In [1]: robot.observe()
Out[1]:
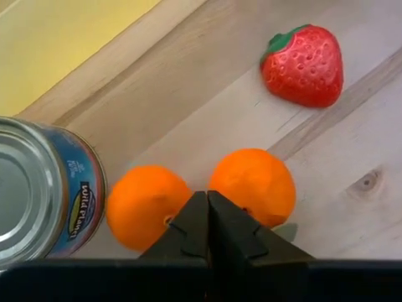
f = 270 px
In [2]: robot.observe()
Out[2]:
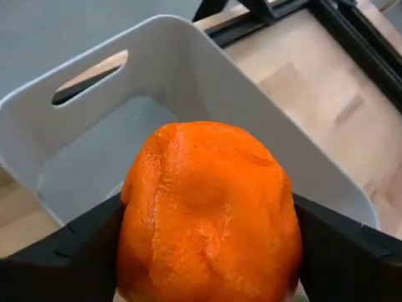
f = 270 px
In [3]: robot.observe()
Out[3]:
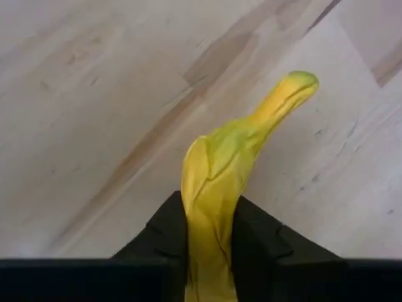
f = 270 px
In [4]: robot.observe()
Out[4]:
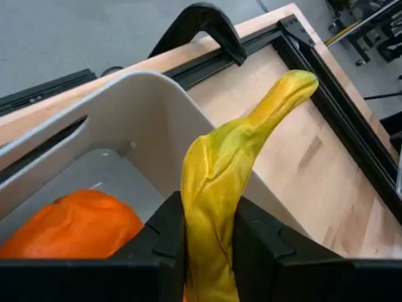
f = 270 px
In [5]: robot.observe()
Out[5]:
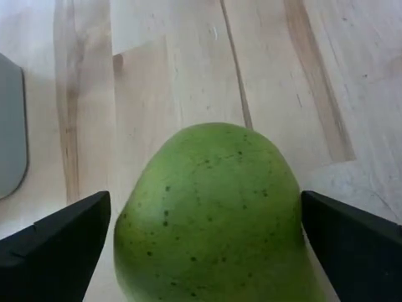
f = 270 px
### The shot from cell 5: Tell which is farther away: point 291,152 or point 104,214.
point 291,152

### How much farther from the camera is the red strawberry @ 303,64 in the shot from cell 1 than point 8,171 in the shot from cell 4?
3.7 cm

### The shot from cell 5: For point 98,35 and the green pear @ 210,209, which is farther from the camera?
point 98,35

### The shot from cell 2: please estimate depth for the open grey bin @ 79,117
roughly 17.9 cm

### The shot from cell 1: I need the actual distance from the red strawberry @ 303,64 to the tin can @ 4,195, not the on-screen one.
roughly 16.0 cm

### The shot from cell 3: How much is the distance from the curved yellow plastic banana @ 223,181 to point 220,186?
roughly 0.2 cm

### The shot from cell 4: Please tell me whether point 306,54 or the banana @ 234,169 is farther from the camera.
point 306,54

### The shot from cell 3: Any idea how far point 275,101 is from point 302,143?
roughly 3.6 cm

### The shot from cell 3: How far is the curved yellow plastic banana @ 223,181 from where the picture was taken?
roughly 8.5 cm

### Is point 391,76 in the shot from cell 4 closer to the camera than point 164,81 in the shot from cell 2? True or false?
false

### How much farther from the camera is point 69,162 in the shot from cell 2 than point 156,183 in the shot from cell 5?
9.8 cm

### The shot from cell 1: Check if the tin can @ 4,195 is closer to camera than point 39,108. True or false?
true

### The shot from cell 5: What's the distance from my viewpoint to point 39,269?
roughly 5.9 cm

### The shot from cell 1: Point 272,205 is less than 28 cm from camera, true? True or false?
true

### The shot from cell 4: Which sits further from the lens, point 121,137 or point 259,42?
point 259,42

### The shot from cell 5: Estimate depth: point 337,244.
roughly 8.8 cm

